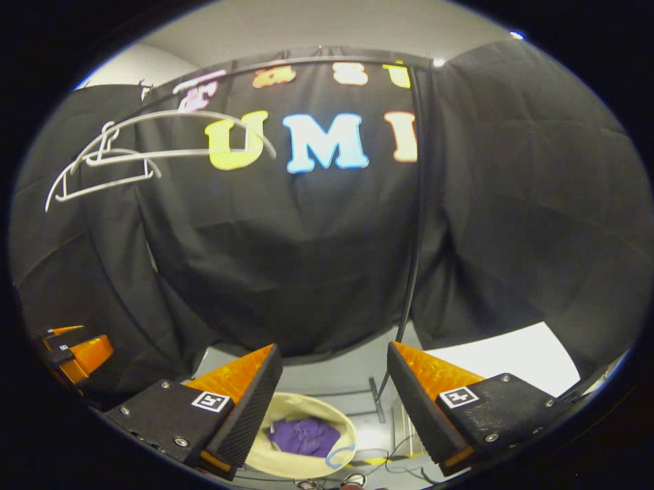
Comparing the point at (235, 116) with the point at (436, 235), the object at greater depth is the point at (436, 235).
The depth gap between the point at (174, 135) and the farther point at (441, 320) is 24.4 cm.
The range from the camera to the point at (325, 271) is 99.1 cm.
